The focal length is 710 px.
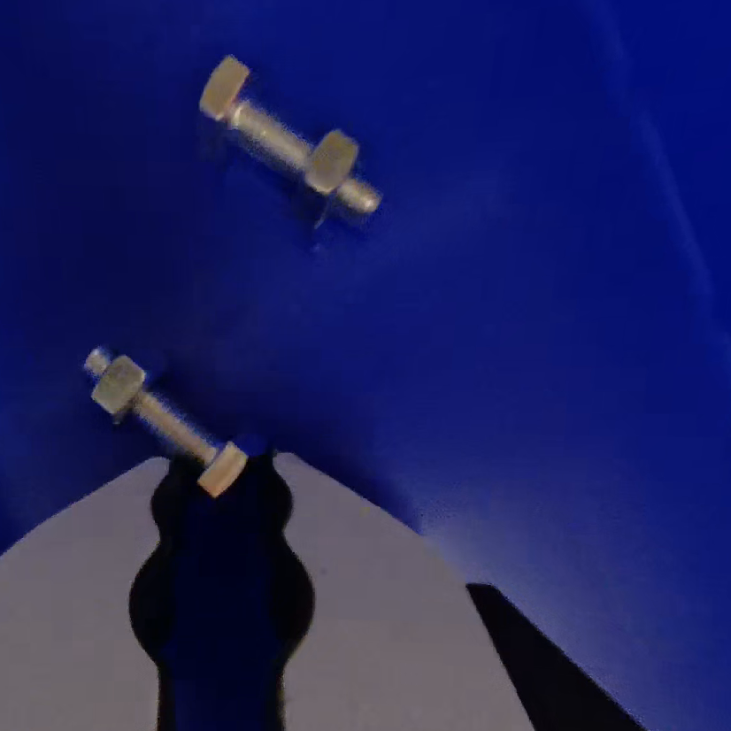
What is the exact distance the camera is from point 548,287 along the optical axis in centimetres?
16.1

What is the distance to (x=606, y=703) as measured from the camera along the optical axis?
8.2 centimetres

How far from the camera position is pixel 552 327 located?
0.528ft

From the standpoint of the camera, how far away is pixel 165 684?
0.237 feet

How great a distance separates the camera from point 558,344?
0.527 feet

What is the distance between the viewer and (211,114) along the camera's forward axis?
5.49 inches

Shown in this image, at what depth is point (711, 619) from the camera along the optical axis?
158mm

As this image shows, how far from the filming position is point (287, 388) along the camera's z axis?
15.5cm
